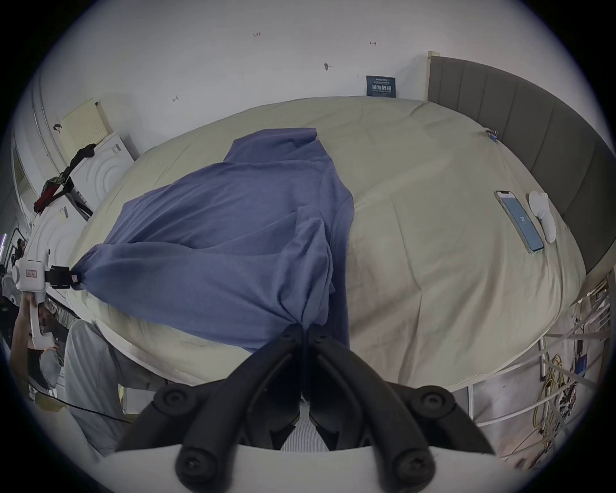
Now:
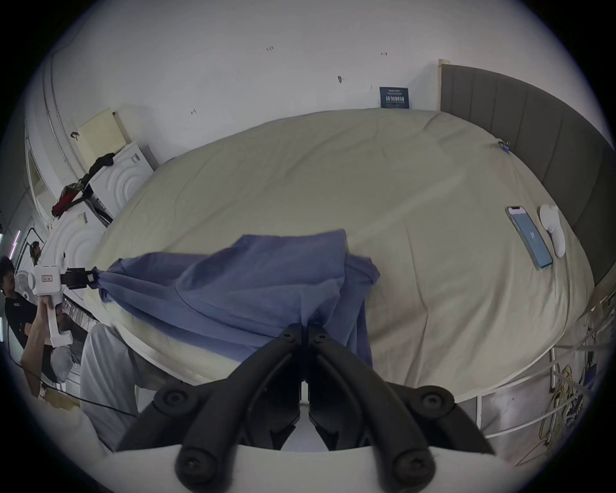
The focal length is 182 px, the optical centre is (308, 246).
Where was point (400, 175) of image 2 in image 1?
[386, 155]
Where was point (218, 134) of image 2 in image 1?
[200, 122]
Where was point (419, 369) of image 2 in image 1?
[416, 355]
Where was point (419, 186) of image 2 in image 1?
[406, 166]
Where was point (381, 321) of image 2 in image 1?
[371, 301]
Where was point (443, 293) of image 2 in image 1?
[436, 272]
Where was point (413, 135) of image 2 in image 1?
[399, 120]
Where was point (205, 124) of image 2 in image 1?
[187, 112]
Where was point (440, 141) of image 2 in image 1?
[427, 126]
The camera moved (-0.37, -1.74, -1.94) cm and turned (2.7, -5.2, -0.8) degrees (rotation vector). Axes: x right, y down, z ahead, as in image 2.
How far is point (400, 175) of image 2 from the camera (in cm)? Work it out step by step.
In image 1: (386, 155)
Lens distortion: too large to triangulate
Estimated depth ≈ 31.5 cm
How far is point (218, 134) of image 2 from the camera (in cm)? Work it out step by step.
In image 1: (200, 122)
Lens distortion: too large to triangulate
Estimated depth ≈ 101.1 cm
